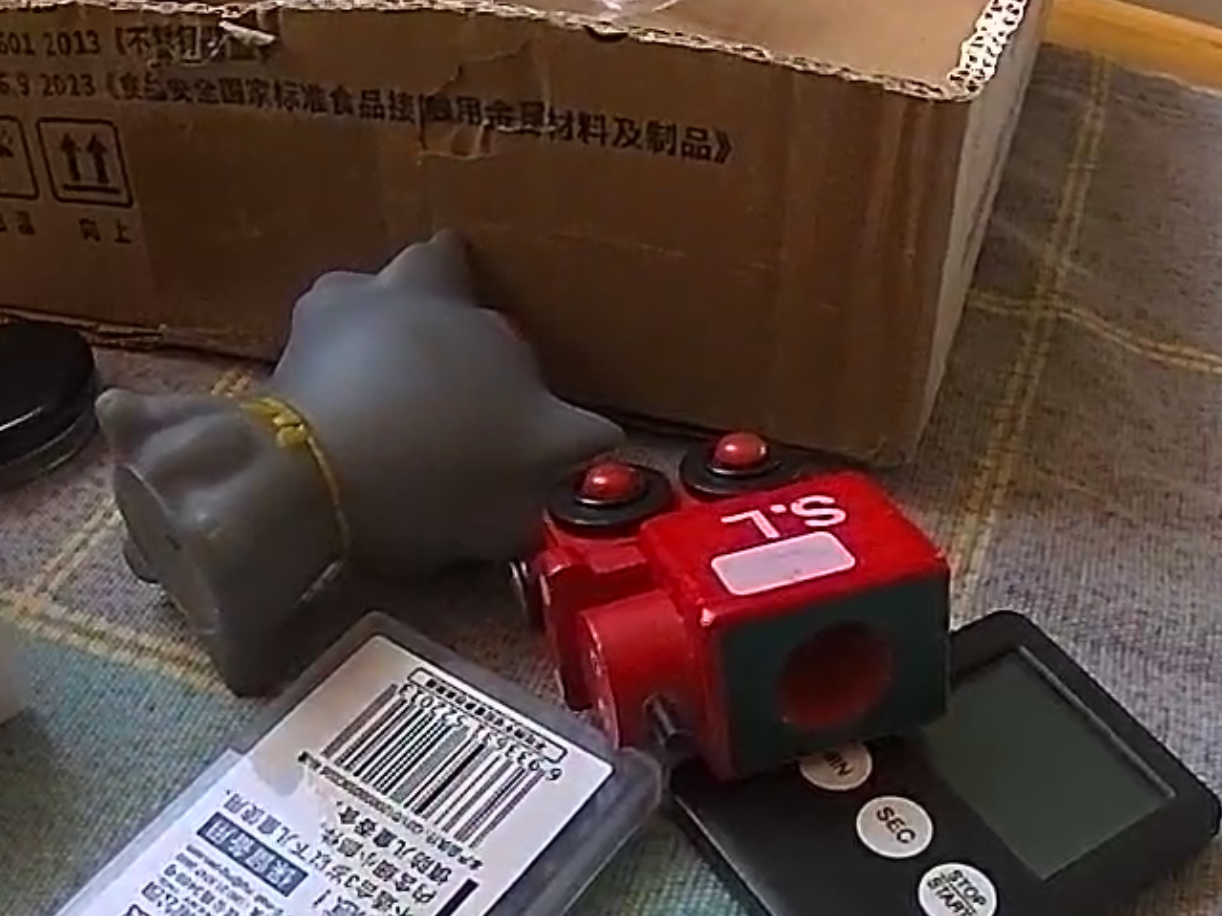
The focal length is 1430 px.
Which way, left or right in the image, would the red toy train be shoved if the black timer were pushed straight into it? left
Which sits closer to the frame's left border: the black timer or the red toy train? the red toy train
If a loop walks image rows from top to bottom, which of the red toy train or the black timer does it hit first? the red toy train
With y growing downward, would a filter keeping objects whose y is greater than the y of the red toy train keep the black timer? yes
